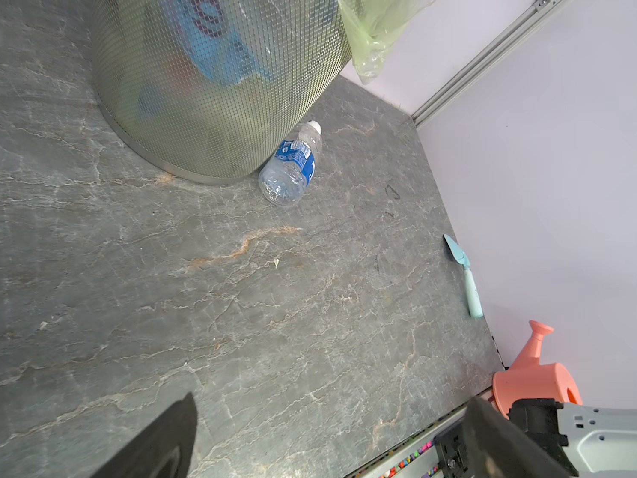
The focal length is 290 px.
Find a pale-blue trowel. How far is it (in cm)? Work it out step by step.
Pixel: (456, 252)
Edge pixels: (450, 237), (481, 317)
Span in the image = √((481 − 450)² + (317 − 237)²) = 86 px
True span ≈ 18.9 cm
Depth = focal length × true span ÷ span in the image = 290 × 18.9 ÷ 86 = 63.7 cm
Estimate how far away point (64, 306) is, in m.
0.241
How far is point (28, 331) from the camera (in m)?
0.223
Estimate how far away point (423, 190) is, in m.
0.744
